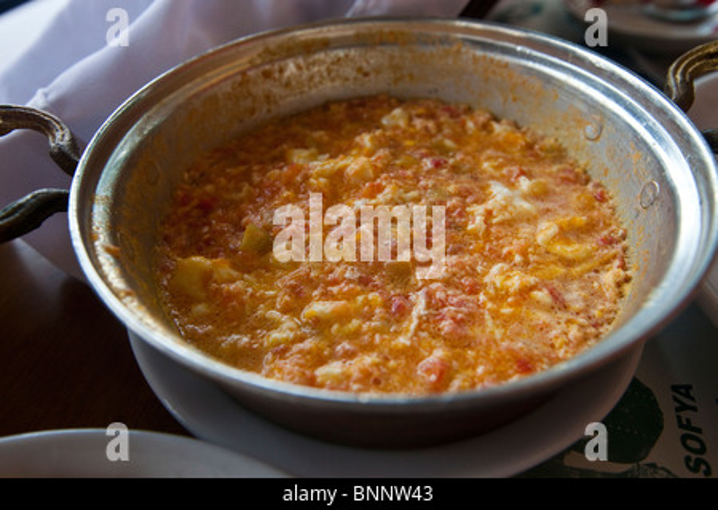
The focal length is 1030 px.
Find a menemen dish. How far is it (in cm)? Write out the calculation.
Location: (393, 249)
Endpoints: (160, 246), (626, 252)
Span in the image = √((626 - 160)² + (252 - 246)²) = 466 px
Real span ≈ 18.4 cm
Distance = focal length × real span / span in the image = 1030 × 18.4 / 466 = 40.7 cm
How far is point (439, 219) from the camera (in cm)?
42.1
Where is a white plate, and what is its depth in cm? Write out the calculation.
Location: (383, 464)
Endpoints: (158, 397), (603, 416)
Span in the image = √((603 - 158)² + (416 - 397)²) = 445 px
Real span ≈ 14.8 cm
Distance = focal length × real span / span in the image = 1030 × 14.8 / 445 = 34.3 cm
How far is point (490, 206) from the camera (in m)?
0.423
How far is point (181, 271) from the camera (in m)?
0.395
